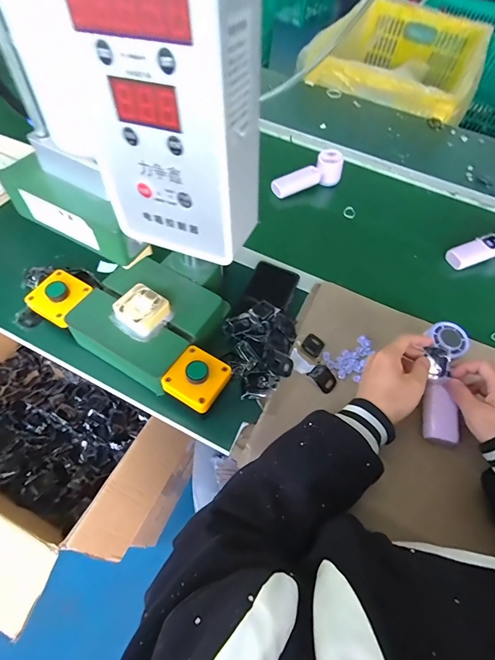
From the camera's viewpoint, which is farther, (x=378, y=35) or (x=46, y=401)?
(x=378, y=35)

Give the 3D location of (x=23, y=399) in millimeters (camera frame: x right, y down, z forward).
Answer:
(-488, 150, 743)

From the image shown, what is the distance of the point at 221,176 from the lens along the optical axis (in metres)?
0.18

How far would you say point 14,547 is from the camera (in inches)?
20.01

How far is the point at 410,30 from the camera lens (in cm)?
125.6

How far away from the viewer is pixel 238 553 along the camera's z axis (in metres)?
0.26

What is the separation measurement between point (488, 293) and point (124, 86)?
0.73m

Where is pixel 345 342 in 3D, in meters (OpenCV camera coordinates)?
(0.155, 0.020, 0.539)

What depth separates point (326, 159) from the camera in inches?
28.55

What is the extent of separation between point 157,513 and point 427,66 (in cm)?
183.2

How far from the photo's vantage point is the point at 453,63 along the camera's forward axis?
1.29 m

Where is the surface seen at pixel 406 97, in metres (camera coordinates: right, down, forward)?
(0.445, -0.650, 0.955)

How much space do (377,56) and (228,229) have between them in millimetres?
1647

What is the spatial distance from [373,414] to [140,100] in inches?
14.38

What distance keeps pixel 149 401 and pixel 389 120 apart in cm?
98.0

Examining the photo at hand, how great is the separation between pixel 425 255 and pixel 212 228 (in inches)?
23.87

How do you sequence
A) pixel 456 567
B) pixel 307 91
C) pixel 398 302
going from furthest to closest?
pixel 307 91 > pixel 398 302 > pixel 456 567

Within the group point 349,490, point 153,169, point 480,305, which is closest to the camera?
point 153,169

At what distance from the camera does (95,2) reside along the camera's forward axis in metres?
0.15

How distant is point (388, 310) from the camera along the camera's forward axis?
0.57 m

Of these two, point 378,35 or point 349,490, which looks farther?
point 378,35

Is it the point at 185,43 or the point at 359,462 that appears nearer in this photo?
the point at 185,43

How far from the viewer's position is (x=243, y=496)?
1.171 ft
